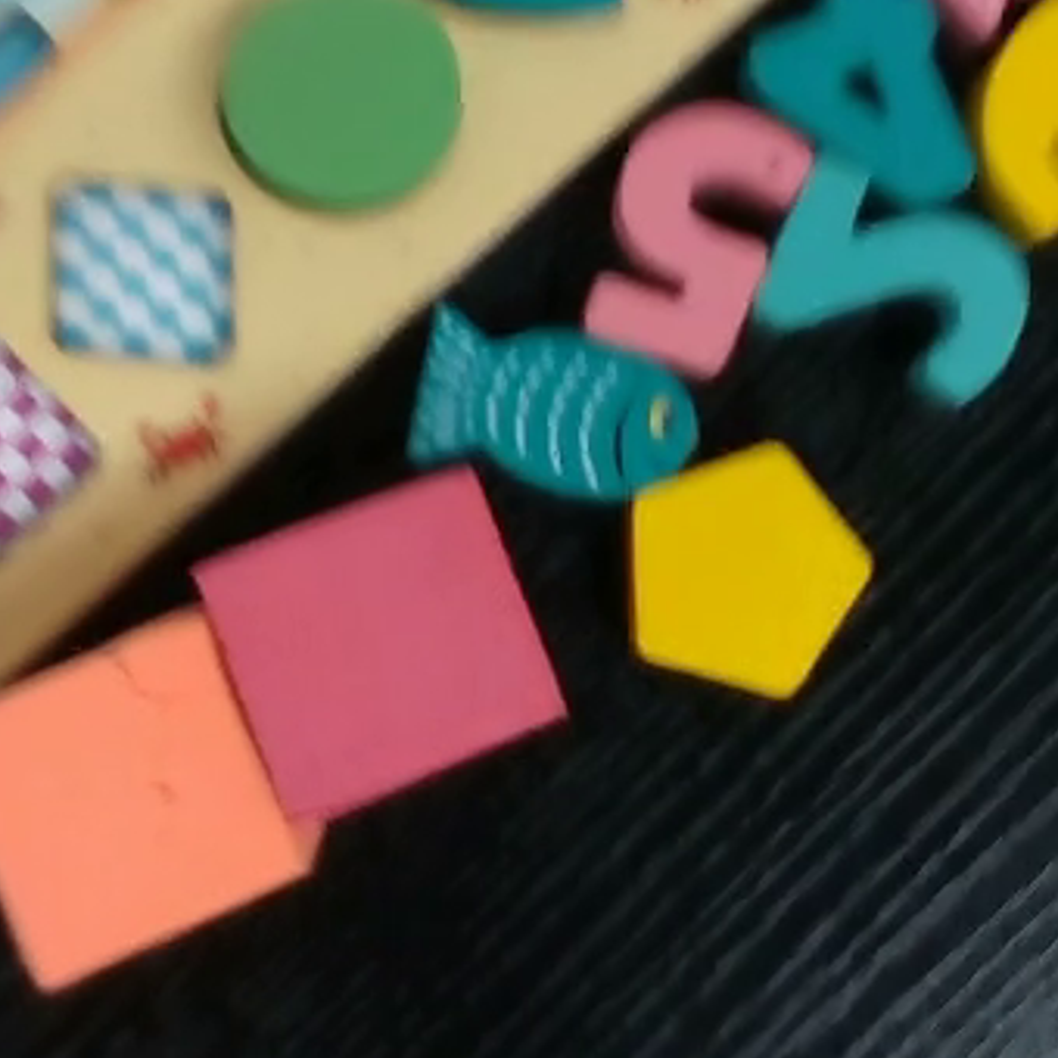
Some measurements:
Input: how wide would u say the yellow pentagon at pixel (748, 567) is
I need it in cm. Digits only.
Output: 3.3
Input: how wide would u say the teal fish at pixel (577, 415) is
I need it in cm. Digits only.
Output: 2.3
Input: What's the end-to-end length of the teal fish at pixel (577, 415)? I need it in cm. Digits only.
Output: 3.9
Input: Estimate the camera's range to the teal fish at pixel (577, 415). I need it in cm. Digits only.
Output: 26.5
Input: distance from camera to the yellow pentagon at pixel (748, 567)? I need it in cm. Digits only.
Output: 26.4
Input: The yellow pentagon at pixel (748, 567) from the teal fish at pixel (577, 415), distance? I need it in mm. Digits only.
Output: 32
